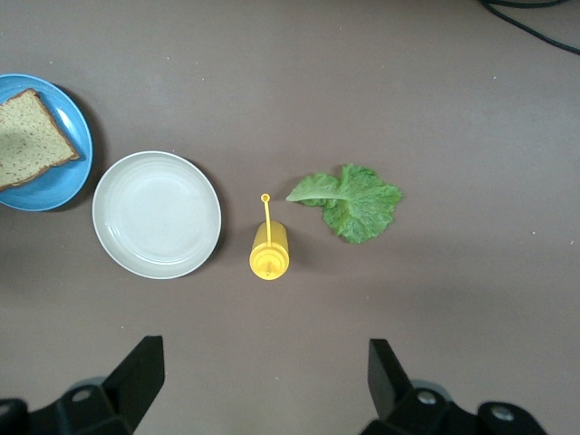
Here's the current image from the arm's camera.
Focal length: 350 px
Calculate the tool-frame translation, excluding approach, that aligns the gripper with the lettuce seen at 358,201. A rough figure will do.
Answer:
0.11 m right; 0.04 m up
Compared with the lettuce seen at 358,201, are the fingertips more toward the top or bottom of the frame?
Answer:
bottom
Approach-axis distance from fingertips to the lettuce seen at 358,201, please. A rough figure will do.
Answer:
0.37 m
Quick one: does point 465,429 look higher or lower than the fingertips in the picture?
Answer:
lower
